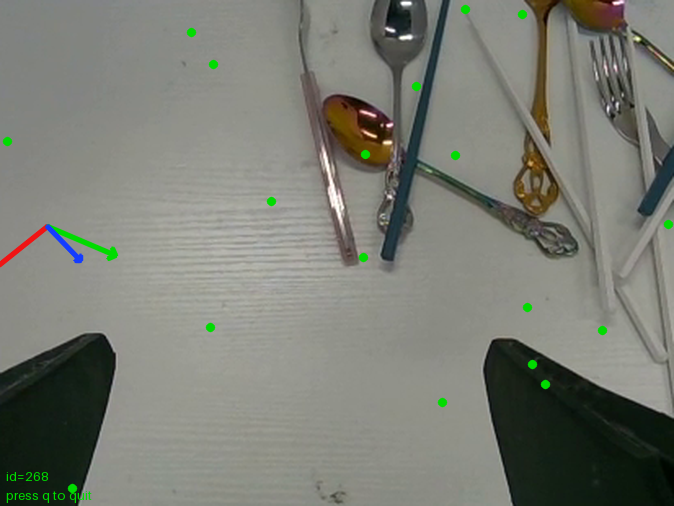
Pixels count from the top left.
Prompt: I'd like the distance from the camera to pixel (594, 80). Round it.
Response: 0.39m

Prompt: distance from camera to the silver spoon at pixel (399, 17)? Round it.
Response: 0.38m

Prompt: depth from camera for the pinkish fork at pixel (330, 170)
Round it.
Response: 0.37m

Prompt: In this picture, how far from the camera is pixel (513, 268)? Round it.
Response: 0.36m

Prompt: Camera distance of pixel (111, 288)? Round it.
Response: 0.35m

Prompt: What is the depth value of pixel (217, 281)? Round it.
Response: 0.35m

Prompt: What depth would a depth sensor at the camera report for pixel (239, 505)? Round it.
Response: 0.32m

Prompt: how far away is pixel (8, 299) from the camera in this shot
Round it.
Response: 0.35m

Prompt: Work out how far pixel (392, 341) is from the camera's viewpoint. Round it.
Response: 0.35m

